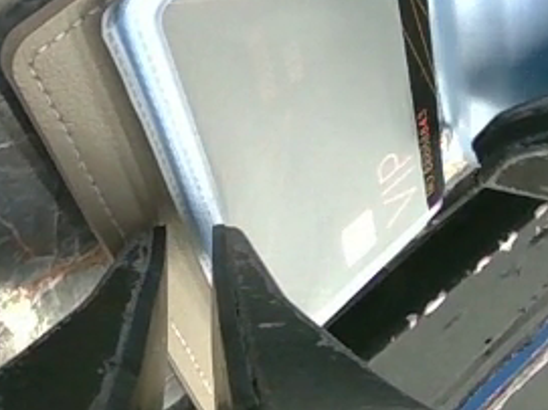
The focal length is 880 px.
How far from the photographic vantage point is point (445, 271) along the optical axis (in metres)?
0.249

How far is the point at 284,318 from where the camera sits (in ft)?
0.339

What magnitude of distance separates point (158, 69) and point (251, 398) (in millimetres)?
59

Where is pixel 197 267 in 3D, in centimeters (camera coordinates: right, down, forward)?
(-1.4, 1.1, 15.5)

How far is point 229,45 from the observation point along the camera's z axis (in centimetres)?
13.2

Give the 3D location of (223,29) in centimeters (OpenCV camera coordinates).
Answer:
(-0.8, -2.6, 13.0)

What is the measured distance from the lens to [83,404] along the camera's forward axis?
0.253 ft

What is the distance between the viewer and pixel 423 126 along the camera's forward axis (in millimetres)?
179

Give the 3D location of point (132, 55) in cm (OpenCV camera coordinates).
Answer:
(-2.0, -2.1, 12.1)

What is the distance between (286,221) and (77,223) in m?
0.040

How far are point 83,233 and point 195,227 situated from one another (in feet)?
0.060

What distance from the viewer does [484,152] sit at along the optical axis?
0.605 feet

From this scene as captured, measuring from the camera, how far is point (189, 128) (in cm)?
13.4

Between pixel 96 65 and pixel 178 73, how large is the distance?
0.040 feet

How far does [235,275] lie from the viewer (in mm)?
117

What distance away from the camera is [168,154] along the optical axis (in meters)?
0.134
